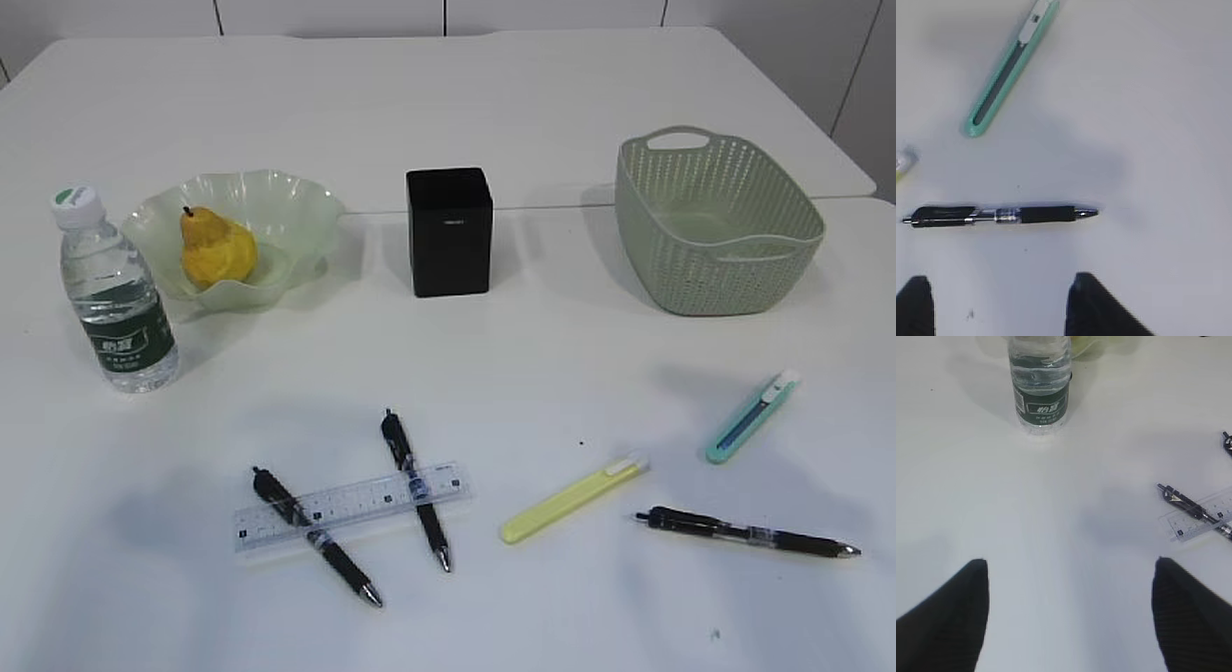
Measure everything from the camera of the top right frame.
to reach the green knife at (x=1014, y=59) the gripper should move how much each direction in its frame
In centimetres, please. 1.8 cm to the right, 1.9 cm up, 24.8 cm forward.
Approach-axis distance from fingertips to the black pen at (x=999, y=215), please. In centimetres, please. 19.8 cm.
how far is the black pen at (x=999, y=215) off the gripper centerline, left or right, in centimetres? 0.6 cm to the right.
